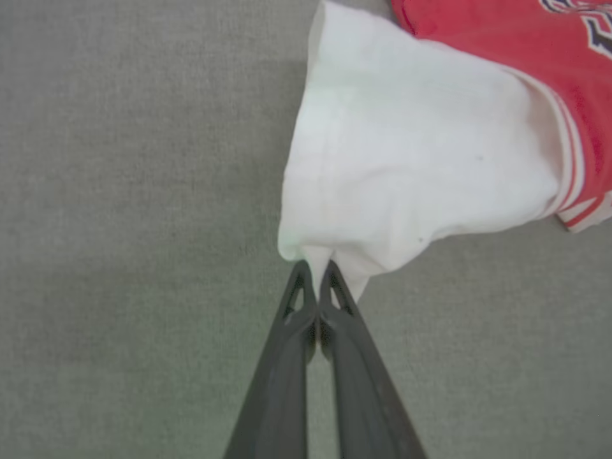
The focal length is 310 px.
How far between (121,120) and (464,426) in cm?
24.3

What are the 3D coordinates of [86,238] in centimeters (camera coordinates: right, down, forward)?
(-10.9, 0.4, 15.8)

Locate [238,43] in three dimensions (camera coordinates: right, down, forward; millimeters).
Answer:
(-40, -111, 183)

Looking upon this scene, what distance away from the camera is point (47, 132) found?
0.17 metres

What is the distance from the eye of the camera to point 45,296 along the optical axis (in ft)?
0.50

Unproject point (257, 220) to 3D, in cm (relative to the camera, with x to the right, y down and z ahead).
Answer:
(-2.5, -0.4, 16.1)

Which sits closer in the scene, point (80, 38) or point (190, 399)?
point (190, 399)

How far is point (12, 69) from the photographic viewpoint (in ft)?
0.59

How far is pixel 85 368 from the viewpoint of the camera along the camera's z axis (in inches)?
5.86

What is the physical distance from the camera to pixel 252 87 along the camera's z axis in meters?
0.18

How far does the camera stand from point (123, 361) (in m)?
0.15

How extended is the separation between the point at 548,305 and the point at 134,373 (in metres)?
0.21

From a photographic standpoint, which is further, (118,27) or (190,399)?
(118,27)

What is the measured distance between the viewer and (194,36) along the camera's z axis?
184 millimetres

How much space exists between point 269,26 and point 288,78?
0.129 ft

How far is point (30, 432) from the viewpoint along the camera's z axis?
14.6 cm

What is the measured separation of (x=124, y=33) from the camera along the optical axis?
18.4 cm

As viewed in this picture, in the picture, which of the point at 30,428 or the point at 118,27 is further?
the point at 118,27

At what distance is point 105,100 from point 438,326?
0.715 feet

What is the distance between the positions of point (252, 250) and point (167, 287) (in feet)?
0.14

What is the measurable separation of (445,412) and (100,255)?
7.49 inches
